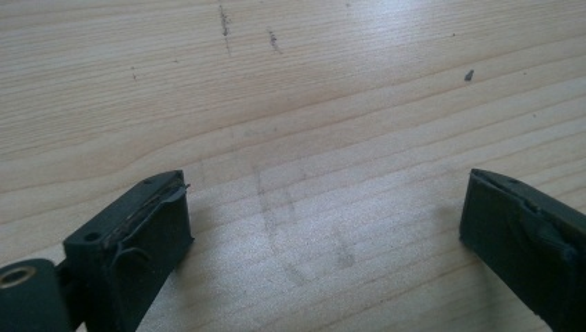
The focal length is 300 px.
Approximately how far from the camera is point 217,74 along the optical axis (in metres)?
0.131

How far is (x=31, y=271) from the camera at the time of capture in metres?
0.053

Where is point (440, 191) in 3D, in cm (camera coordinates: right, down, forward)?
(5.2, 0.9, 10.5)

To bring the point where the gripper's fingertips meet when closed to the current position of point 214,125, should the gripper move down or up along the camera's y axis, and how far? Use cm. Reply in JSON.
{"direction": "up", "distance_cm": 2.4}

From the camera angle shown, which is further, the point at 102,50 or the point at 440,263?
the point at 102,50

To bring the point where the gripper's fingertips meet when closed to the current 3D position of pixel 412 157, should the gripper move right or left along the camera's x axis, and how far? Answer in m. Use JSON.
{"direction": "right", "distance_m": 0.035}

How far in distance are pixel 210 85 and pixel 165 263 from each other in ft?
0.261

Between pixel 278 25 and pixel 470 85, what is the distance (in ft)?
0.299

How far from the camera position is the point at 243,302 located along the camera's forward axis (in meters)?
0.090

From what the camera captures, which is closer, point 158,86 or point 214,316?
point 214,316

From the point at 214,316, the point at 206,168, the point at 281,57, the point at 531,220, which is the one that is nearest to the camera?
the point at 531,220

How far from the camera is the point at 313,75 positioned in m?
0.130

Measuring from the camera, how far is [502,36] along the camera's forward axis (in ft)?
0.462

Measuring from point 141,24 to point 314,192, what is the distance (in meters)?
0.121

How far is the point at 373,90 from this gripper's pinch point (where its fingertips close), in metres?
0.048

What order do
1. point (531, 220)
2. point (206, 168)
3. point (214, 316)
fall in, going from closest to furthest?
point (531, 220) → point (214, 316) → point (206, 168)

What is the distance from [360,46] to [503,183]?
0.089 m

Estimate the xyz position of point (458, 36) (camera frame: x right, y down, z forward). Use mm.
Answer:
(78, -61, 141)

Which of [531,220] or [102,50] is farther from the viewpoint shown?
[102,50]

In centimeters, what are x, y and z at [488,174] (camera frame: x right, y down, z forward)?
(5.3, 0.2, 8.0)

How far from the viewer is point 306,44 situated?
13.9 cm

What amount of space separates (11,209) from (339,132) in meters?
0.119

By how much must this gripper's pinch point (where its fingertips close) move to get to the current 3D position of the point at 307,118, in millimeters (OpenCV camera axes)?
(-4, -27, 6)

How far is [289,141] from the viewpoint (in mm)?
115

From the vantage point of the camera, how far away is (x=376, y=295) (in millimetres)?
90

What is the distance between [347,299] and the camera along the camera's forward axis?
9.0cm

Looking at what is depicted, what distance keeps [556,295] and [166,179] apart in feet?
0.303
